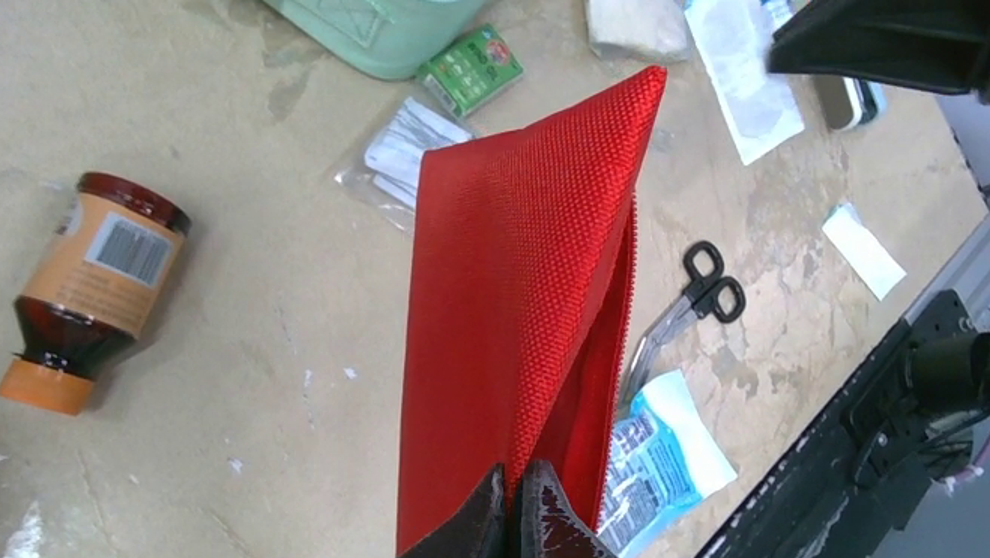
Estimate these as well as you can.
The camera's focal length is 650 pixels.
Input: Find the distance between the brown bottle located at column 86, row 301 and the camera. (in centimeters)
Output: 25.5 cm
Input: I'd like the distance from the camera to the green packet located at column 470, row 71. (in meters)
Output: 0.374 m
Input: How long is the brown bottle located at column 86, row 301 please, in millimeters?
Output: 97 mm
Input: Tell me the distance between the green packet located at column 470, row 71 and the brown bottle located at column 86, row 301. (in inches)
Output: 9.2 in
